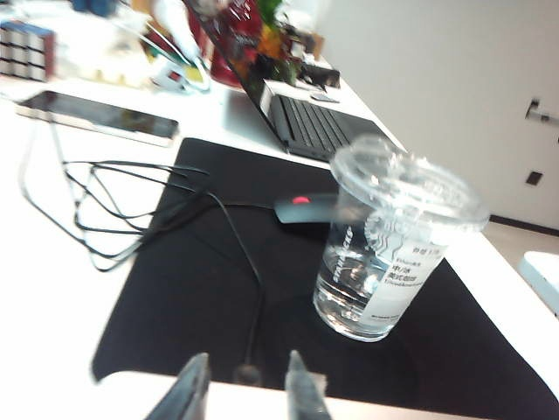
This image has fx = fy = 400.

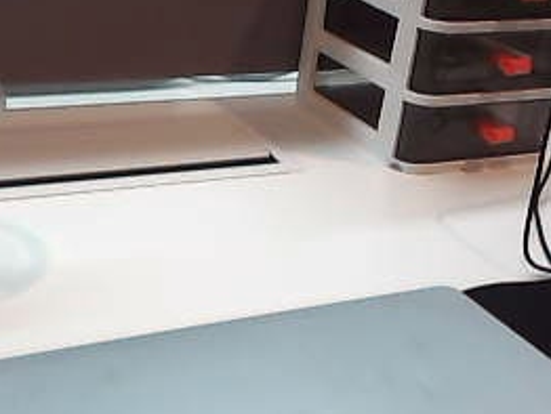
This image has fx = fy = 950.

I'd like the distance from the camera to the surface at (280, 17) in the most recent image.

75.7 centimetres

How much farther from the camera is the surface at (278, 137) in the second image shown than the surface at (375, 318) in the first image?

45.8 centimetres

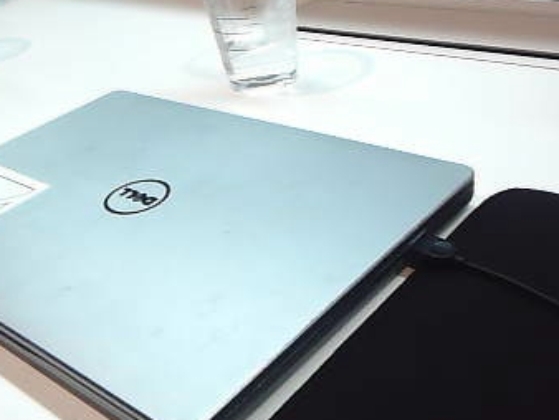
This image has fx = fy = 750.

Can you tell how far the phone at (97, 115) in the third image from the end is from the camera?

45.2 centimetres

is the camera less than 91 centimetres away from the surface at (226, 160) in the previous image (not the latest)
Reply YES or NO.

YES

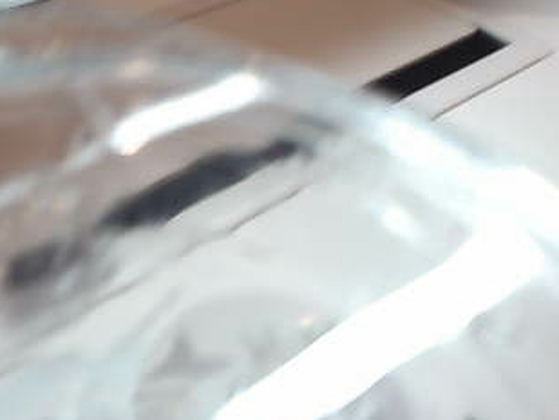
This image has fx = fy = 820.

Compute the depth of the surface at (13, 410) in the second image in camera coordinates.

34.8 centimetres

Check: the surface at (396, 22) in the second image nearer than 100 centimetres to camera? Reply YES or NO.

YES

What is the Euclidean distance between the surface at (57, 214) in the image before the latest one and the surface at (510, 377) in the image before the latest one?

26.8 centimetres

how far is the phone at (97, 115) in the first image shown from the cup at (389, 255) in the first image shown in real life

38.0 centimetres

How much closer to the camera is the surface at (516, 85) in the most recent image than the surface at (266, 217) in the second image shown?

27.0 centimetres

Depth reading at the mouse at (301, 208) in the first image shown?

36.5 centimetres

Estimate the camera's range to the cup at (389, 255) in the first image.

22.1 centimetres

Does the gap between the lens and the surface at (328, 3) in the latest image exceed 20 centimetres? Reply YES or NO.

YES

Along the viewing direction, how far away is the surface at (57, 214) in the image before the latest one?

43.7 centimetres

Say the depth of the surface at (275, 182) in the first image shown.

44.7 centimetres

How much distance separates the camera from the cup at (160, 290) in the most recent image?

21.7 centimetres

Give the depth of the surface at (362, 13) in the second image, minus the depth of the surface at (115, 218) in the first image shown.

38.8 centimetres

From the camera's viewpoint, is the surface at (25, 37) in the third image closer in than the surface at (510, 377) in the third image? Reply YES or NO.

NO

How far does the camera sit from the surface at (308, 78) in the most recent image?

30.1 centimetres

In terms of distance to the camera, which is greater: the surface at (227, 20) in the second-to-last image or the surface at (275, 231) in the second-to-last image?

the surface at (227, 20) in the second-to-last image

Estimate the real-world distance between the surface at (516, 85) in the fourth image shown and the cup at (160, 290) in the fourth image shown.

16.7 centimetres

